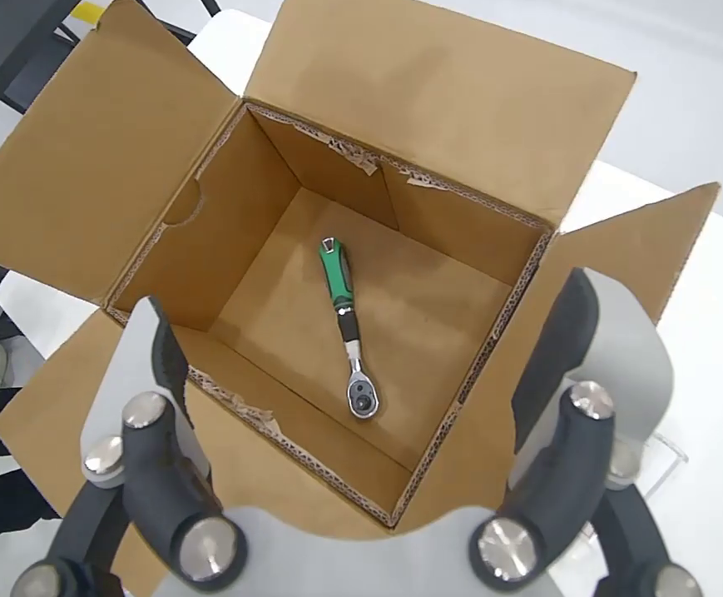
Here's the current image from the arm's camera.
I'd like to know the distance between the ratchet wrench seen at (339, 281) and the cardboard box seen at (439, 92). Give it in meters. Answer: Just about 0.222 m.
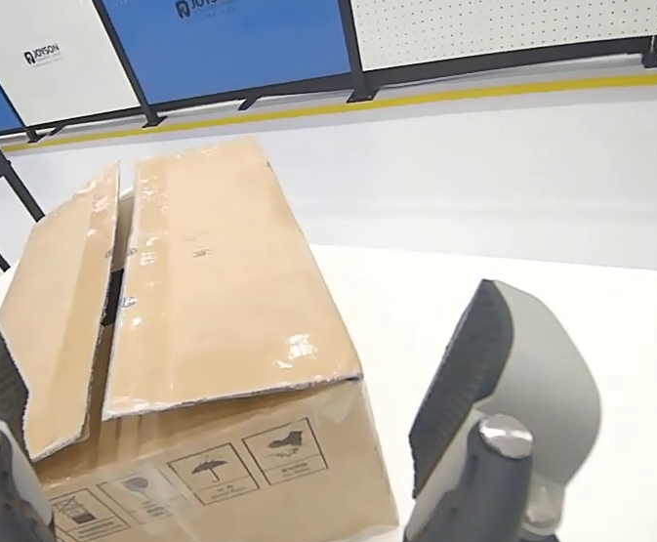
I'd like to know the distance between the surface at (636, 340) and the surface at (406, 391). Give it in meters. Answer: Just about 0.175 m.
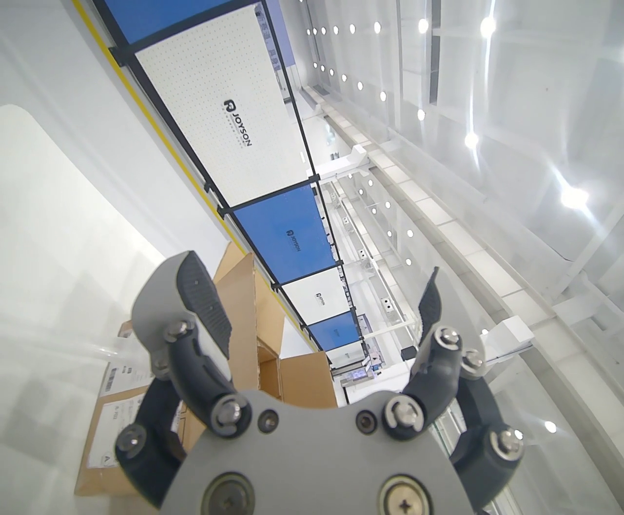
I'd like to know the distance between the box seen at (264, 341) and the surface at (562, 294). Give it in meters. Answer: Just about 10.450 m.
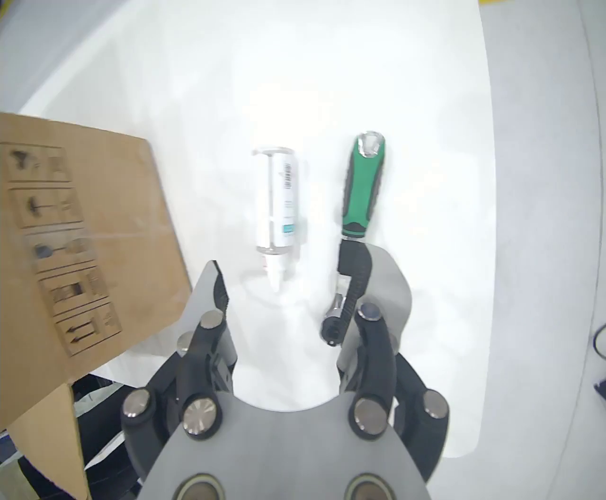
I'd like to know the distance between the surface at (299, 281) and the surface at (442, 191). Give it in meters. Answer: Just about 0.166 m.
